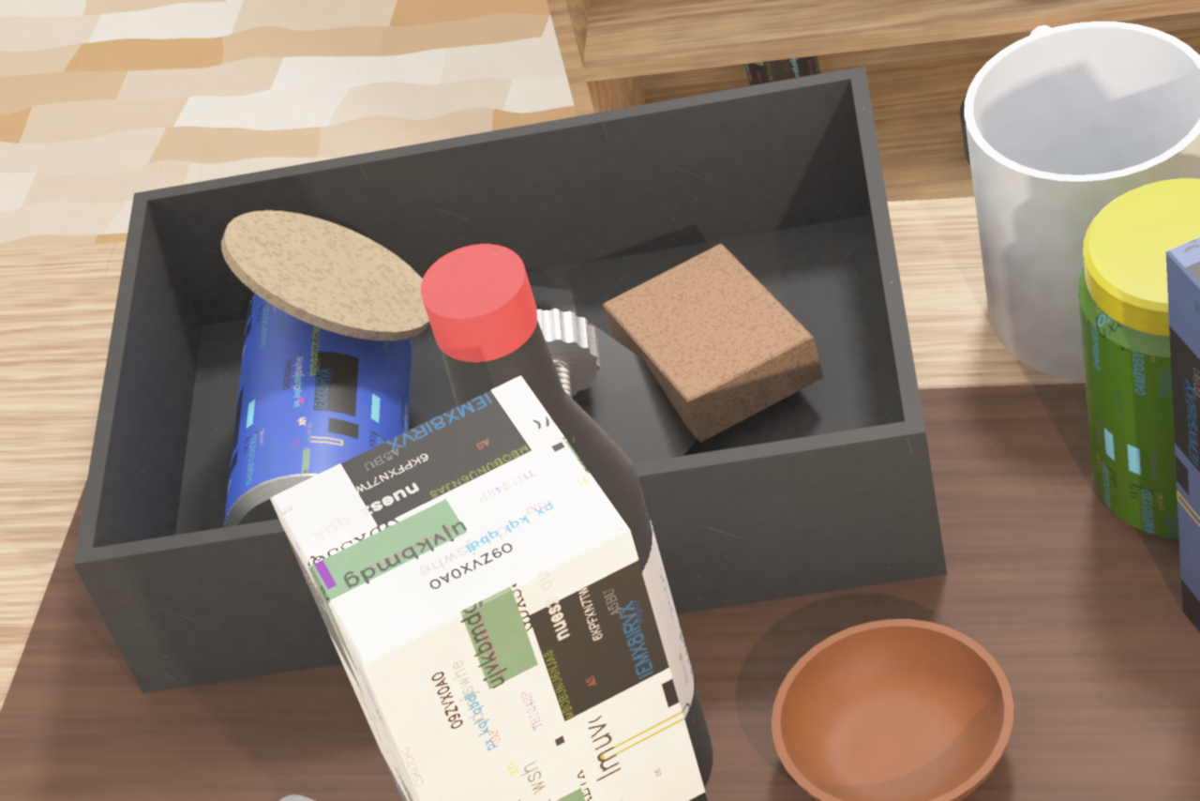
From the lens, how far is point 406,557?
621 millimetres

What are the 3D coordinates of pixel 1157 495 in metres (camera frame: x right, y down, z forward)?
(0.192, 0.033, 0.852)

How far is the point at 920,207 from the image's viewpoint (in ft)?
3.351

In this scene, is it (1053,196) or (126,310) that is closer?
(1053,196)

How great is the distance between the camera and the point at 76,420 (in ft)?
3.389

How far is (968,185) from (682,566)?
158.8 centimetres

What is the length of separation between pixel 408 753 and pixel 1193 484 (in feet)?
0.964

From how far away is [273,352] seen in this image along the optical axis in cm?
93.3

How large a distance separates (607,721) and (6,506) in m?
0.430

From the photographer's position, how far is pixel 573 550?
0.611m

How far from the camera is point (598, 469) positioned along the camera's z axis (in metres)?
0.732

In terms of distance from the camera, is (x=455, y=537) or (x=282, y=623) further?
(x=282, y=623)

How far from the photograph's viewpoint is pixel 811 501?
2.795 feet

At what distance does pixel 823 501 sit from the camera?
0.852 m

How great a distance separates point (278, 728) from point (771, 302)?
24.5 cm

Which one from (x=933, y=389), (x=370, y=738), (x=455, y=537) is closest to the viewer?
(x=455, y=537)

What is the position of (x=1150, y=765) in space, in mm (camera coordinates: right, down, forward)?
(181, 120, 809)

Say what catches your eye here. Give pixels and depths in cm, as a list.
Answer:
- bowl (892, 715): 83.8 cm
- mug (1069, 128): 95.6 cm
